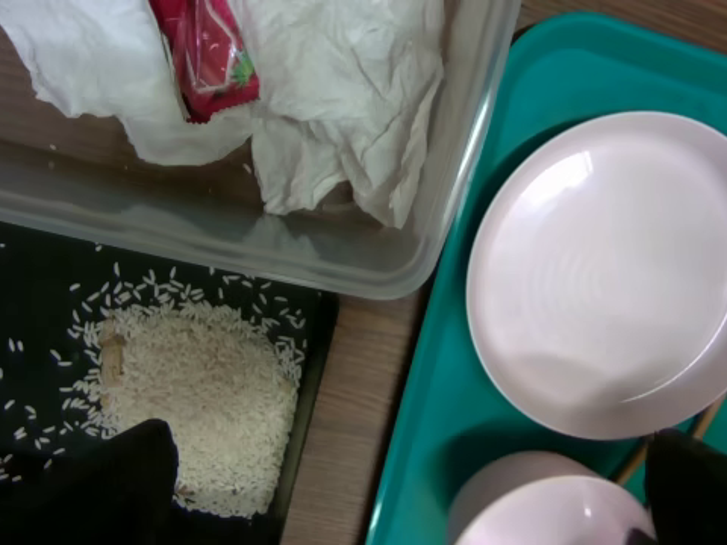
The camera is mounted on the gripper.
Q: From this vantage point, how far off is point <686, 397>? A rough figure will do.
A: 0.28 meters
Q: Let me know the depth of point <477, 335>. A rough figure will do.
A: 0.27 meters
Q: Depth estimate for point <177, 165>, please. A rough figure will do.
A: 0.26 meters
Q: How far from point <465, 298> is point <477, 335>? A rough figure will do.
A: 0.02 meters
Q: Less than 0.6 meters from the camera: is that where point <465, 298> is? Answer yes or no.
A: Yes
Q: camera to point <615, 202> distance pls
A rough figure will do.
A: 0.27 meters
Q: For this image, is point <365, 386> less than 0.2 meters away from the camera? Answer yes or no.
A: No
